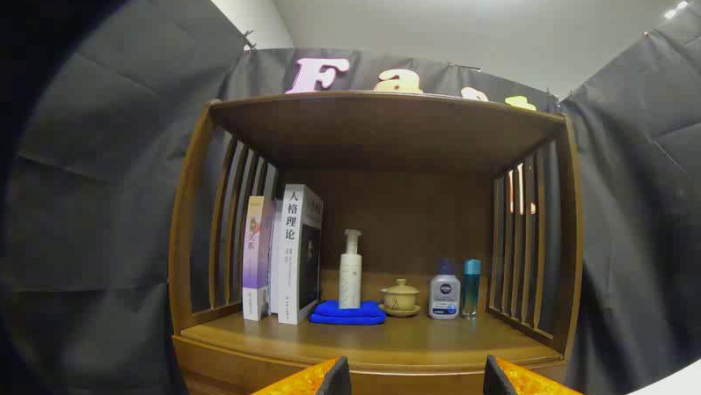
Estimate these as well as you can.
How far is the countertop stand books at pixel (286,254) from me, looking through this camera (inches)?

15.6

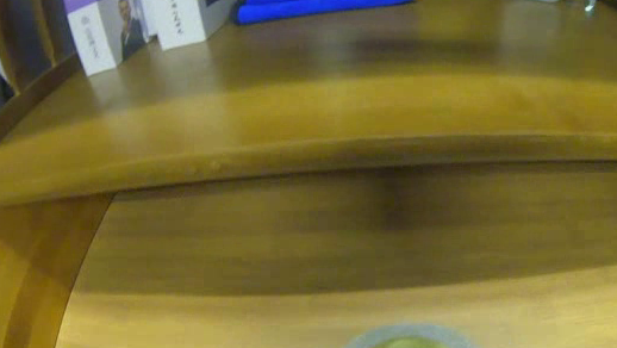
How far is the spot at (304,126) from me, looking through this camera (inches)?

5.4

